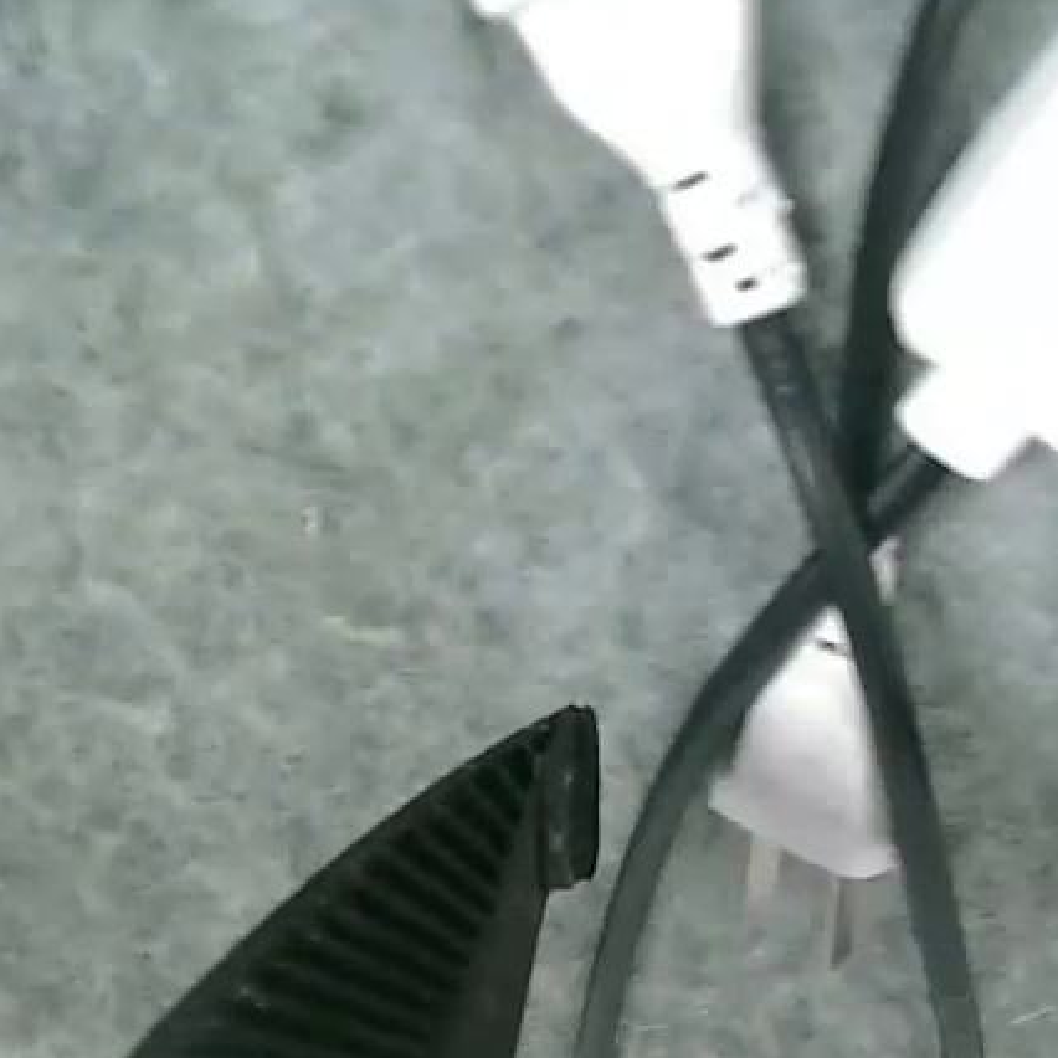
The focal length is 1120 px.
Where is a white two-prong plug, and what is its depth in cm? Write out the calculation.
Pixel: (803, 791)
Endpoints: (717, 810), (878, 778)
Apparent size = √((878 - 717)² + (810 - 778)²) = 164 px
Physical size ≈ 2.2 cm
Distance from the camera = focal length × physical size / apparent size = 1120 × 2.2 / 164 = 15.0 cm
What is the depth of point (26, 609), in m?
0.146
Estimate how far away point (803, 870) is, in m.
0.155
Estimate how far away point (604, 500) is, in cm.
13.3
